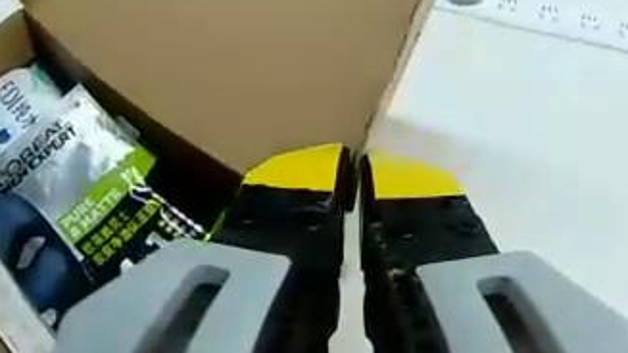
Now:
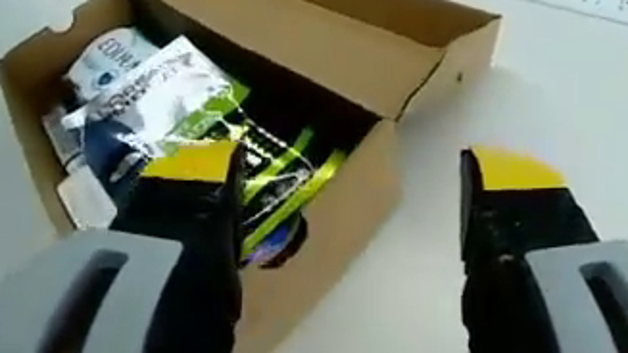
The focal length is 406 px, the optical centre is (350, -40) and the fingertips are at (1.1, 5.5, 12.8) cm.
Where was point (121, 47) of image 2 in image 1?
[20, 93]
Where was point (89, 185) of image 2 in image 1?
out of view
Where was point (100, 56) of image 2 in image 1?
out of view
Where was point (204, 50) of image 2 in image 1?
[103, 104]
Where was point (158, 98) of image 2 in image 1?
[57, 167]
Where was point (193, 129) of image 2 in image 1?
[98, 207]
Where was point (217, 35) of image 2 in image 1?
[110, 88]
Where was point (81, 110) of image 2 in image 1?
out of view
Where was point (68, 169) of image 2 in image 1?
out of view
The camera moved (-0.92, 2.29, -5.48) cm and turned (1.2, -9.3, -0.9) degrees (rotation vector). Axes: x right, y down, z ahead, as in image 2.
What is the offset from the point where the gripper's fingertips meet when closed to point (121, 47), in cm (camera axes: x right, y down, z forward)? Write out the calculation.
In image 1: (20, 93)
Lens distortion: too large to triangulate
Depth ≈ 28.9 cm
Right of the camera ≈ -18.7 cm
Down from the camera ≈ 7.1 cm
Offset = (right, down, depth) - fingertips = (-18.7, 7.1, 28.9) - (1.1, 5.5, 12.8) = (-19.8, 1.6, 16.1) cm
Between the fingers? no
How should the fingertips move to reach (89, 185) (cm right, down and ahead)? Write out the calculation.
In image 1: out of view, so can't triangulate
Depth ≈ 16.6 cm
Right of the camera ≈ -14.6 cm
Down from the camera ≈ 12.6 cm
Offset = (right, down, depth) - fingertips = (-14.6, 12.6, 16.6) - (1.1, 5.5, 12.8) = (-15.7, 7.1, 3.8) cm
Between the fingers? no
